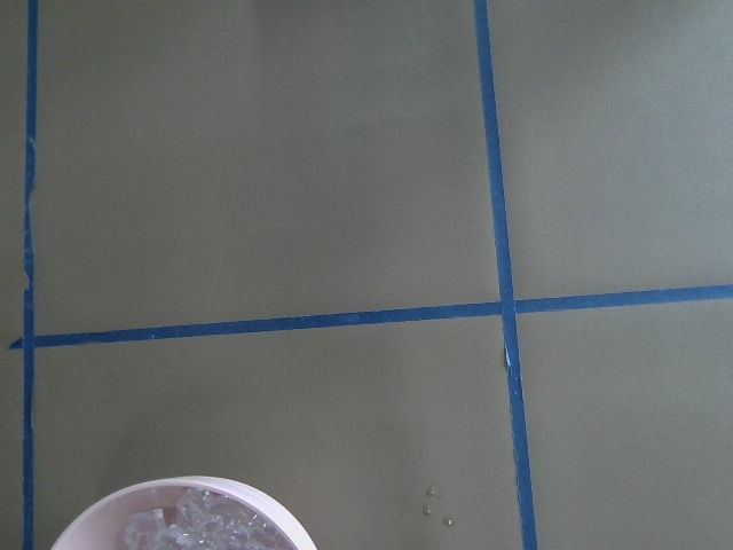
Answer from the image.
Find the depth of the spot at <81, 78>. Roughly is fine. 47 centimeters
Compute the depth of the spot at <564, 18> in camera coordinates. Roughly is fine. 43 centimeters
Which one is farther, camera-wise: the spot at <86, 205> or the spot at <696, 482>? The spot at <86, 205>
